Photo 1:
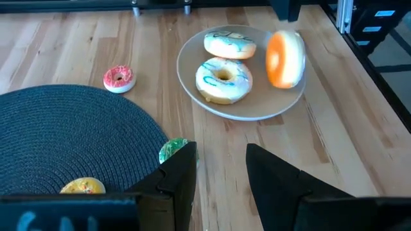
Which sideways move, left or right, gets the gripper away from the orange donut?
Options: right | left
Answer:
left
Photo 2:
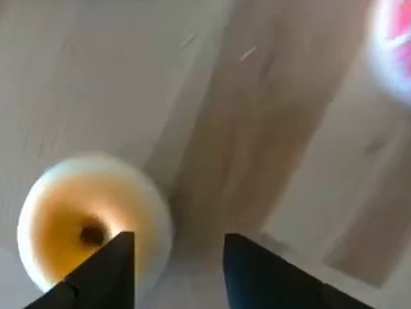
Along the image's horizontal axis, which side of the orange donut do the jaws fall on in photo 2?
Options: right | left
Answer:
right
